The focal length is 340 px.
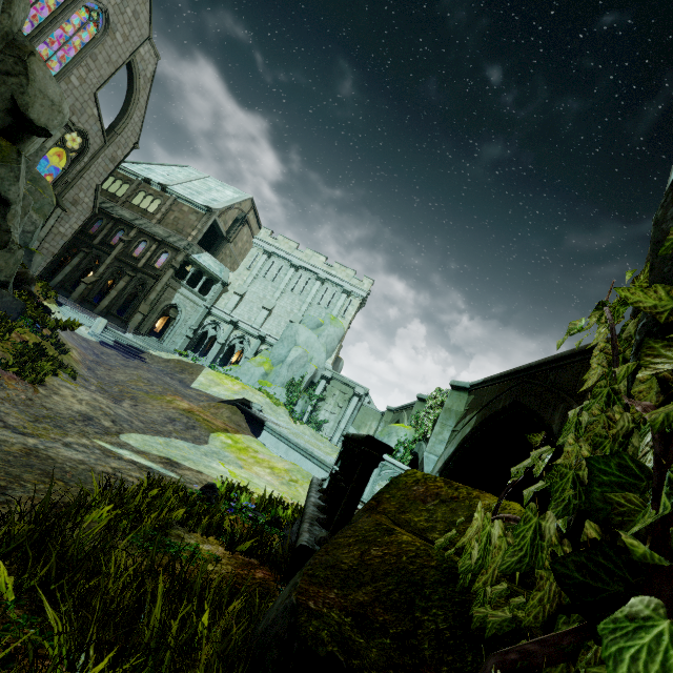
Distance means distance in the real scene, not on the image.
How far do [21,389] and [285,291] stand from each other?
29.5 meters

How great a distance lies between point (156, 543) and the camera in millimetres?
2352

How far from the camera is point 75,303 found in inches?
1153

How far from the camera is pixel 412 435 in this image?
16156 millimetres

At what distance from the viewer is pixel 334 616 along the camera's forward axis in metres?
1.45

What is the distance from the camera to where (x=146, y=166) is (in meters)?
37.8

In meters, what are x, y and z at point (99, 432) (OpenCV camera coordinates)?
(-4.93, 2.00, 7.00)

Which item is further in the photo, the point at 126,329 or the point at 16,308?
the point at 126,329

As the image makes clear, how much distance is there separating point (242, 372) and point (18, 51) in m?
25.3

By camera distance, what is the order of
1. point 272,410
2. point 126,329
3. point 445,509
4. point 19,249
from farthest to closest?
point 126,329, point 272,410, point 19,249, point 445,509

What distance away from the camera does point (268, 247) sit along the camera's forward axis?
36906 mm

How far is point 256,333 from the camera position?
33875 mm

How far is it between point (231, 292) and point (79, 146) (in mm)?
16199

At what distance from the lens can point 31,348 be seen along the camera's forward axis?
854 cm

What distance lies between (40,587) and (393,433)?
52.0ft

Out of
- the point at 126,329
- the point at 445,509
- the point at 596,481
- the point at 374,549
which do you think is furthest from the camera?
the point at 126,329

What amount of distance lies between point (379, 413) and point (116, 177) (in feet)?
121

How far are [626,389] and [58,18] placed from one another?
105ft

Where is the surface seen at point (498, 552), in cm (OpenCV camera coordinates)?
(77, 103, 160)

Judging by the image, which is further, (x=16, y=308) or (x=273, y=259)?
(x=273, y=259)

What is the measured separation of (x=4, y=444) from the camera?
444 cm

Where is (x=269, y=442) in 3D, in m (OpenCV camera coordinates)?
(-2.75, 4.35, 13.86)
